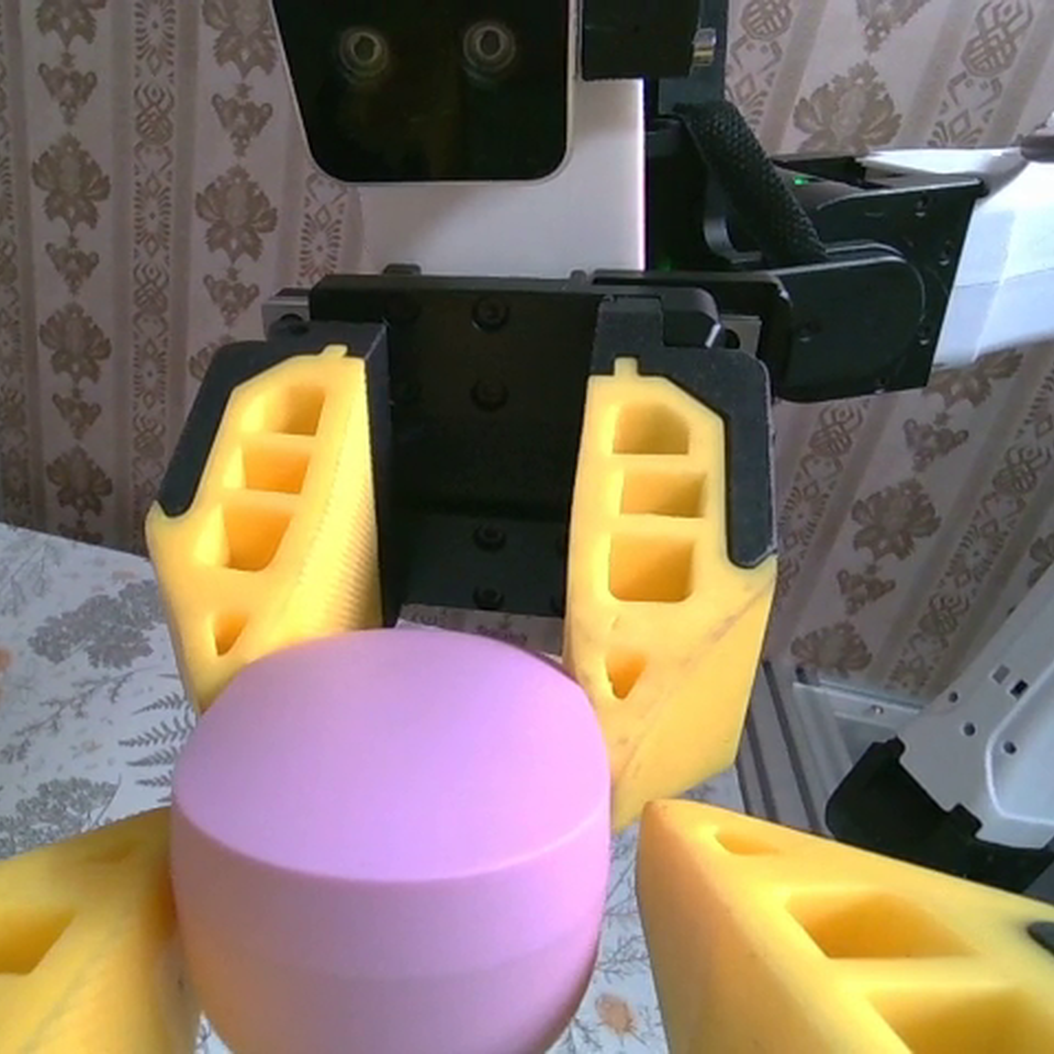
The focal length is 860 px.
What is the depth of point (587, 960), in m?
0.073
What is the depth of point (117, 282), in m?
0.716
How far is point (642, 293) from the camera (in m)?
0.144
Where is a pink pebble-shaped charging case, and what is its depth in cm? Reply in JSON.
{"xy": [391, 811], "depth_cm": 6.7}
